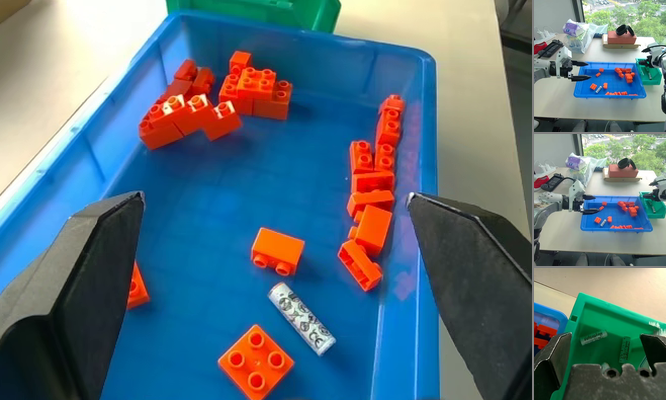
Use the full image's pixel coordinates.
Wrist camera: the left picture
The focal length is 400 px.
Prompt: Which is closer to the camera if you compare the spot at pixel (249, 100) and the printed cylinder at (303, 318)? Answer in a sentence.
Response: Looking at the spot at pixel (249, 100) and the printed cylinder at (303, 318), the camera sits closer to the printed cylinder at (303, 318).

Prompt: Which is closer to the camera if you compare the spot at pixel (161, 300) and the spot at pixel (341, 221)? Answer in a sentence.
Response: Looking at the spot at pixel (161, 300) and the spot at pixel (341, 221), the camera sits closer to the spot at pixel (161, 300).

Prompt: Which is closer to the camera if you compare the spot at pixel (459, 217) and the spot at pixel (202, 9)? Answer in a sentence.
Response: Looking at the spot at pixel (459, 217) and the spot at pixel (202, 9), the camera sits closer to the spot at pixel (459, 217).

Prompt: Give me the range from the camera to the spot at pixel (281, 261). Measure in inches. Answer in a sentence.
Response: Judging by eye, the spot at pixel (281, 261) is 9.7 inches from the camera.

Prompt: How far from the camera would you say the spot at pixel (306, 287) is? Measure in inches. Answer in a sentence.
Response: From where the picture was taken, the spot at pixel (306, 287) is about 9.8 inches away.

